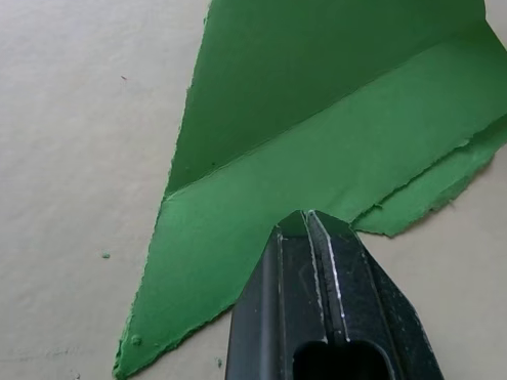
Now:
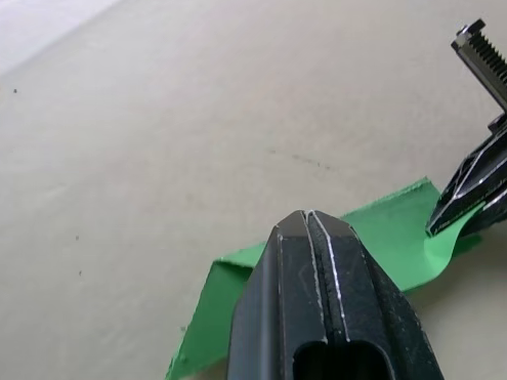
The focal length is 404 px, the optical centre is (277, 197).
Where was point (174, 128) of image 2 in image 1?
out of view
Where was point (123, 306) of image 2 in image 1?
[18, 219]
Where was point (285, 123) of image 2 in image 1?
out of view
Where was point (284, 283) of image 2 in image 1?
on the gripper
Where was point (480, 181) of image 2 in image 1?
moved
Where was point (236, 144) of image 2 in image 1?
[187, 8]
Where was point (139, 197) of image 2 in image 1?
[50, 77]
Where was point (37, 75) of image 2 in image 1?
out of view
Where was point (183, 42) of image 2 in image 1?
out of view
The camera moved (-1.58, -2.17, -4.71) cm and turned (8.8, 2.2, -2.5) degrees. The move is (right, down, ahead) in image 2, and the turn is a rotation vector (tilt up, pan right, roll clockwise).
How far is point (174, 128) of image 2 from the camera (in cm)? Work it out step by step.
Same point in image 1: out of view, so can't triangulate
Depth by eye ≈ 20.1 cm
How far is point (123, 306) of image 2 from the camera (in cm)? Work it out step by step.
Same point in image 1: (18, 219)
Lens distortion: small
Corrected for the turn = (18, 219) rotated by (-8.8, -2.2, 2.5) degrees = (-12, 271)
Shift in x = -12 − 123 = -135 px
Pixels from centre = -12 − 277 = -289 px
Depth = (focal length × move right − pixels from centre × move ahead) / shift = (404 × (-1.58) − (-289) × (-4.71)) / (-135) = (-638.32 − 1361.19) / (-135) = -1999.51 / (-135) = 14.8 cm
